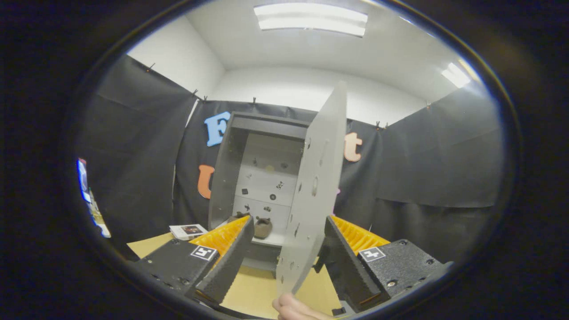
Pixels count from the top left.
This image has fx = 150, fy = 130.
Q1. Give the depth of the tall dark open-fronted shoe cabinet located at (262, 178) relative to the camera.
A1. 86.5cm

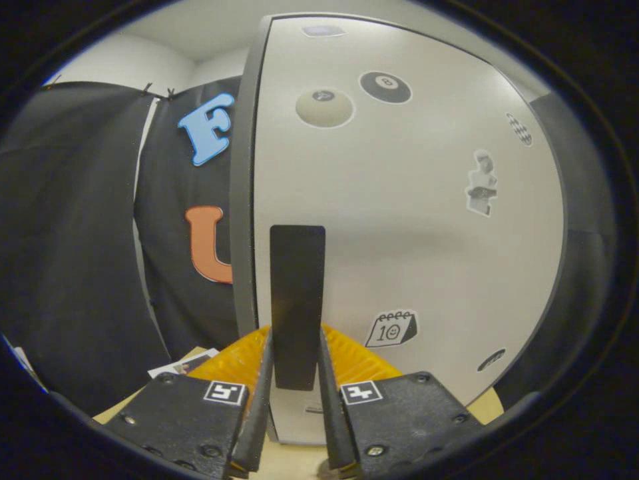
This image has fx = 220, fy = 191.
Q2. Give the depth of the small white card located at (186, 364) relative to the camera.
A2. 44.0cm

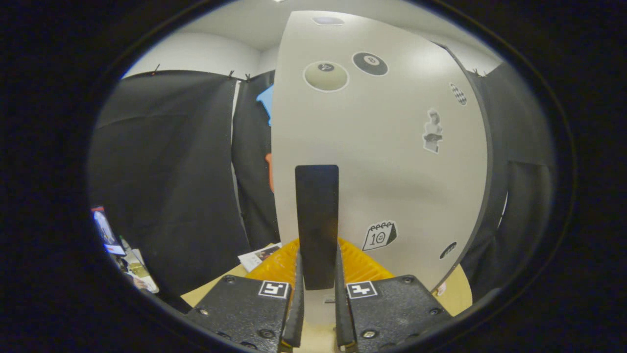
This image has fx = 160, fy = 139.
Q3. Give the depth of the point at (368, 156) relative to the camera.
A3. 16.2cm

